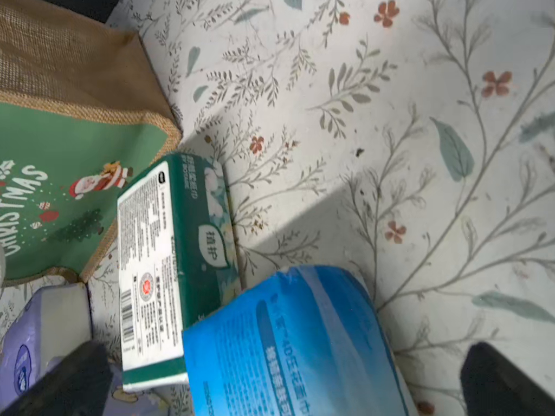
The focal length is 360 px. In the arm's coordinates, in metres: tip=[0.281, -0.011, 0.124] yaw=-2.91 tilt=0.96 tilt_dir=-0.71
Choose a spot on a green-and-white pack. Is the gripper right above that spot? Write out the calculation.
Green-and-white pack: pixel (168, 253)
Spot straight below the gripper: (441, 316)
Offset right in the picture ≈ -0.155 m
Offset up in the picture ≈ 0.028 m
Picture right, in the arm's axes = (cos(yaw), sin(yaw)) = (cos(-2.91), sin(-2.91)) = (-0.973, -0.230)
Picture up, in the arm's axes = (-sin(yaw), cos(yaw)) = (0.230, -0.973)
Move = offset right · picture right + offset up · picture up = -0.155 · (-0.973, -0.230) + 0.028 · (0.230, -0.973) = (0.157, 0.008) m
Goal = tip + move = (0.281, -0.011) + (0.157, 0.008) = (0.438, -0.003) m
Length of the move = √(0.157² + 0.008²) = 0.157 m
Lined up (within 0.02 m)? 0.157 ≥ 0.02, so no
